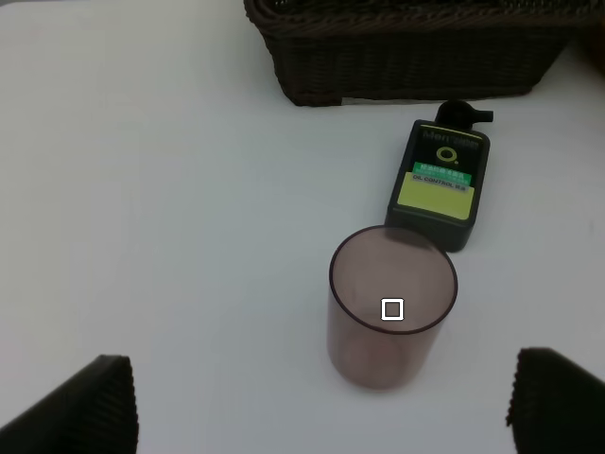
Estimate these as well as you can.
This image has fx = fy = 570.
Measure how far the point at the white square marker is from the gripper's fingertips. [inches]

10

